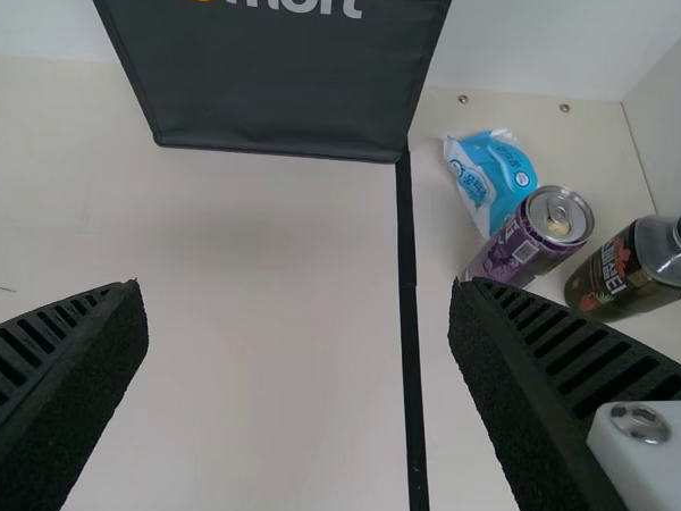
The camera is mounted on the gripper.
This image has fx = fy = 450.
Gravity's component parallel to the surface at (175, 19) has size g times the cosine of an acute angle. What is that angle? approx. 2 degrees
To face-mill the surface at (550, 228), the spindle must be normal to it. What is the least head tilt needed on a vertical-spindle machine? approx. 1 degree
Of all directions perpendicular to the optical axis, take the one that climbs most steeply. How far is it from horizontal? approx. 26 degrees
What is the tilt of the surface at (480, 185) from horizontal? approx. 81 degrees
